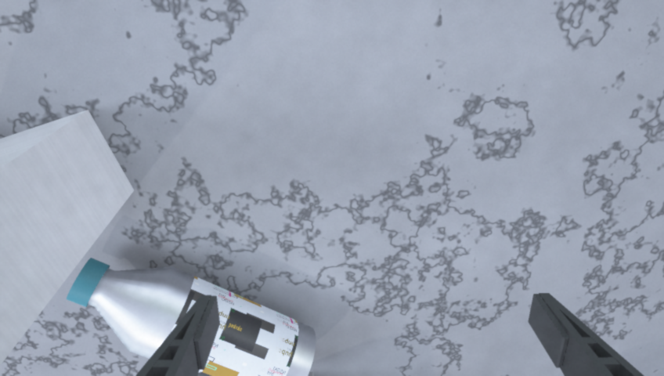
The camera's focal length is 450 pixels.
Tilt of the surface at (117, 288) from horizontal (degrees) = 58
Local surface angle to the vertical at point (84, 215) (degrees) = 0
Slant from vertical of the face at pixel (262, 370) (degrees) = 67
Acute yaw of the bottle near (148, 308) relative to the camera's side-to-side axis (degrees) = 32
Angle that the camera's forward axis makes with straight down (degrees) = 27
